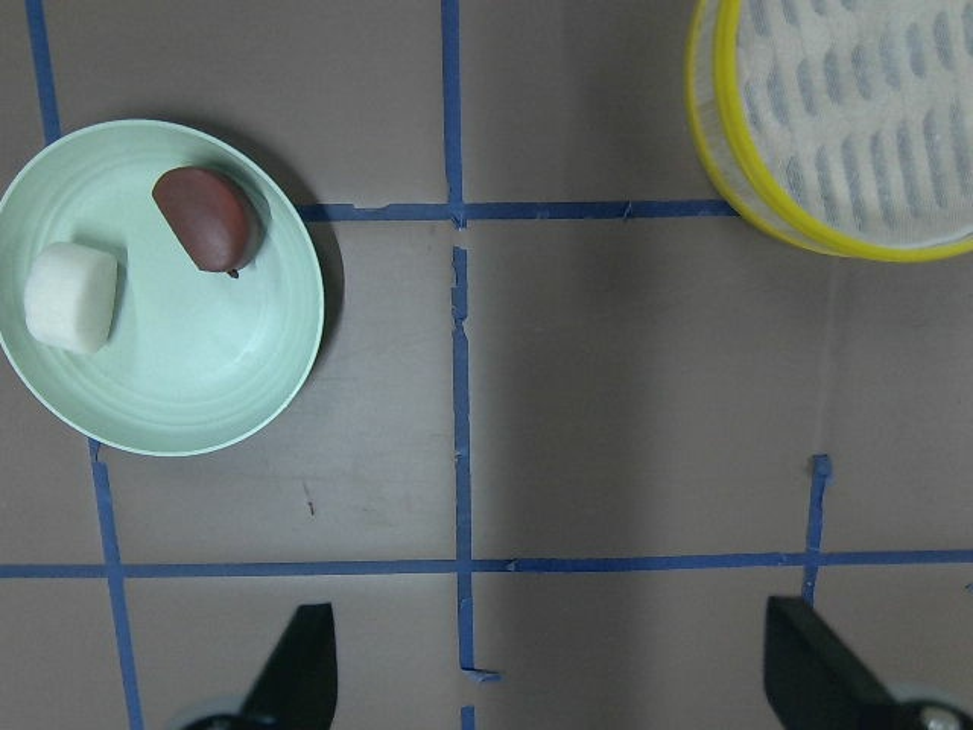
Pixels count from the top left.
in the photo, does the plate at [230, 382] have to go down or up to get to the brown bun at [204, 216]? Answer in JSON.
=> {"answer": "up"}
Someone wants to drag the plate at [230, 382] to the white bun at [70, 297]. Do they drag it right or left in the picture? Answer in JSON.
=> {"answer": "left"}
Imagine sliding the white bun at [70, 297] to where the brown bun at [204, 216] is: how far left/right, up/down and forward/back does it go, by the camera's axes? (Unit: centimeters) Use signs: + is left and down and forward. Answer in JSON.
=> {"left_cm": -8, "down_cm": -4, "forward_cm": -1}
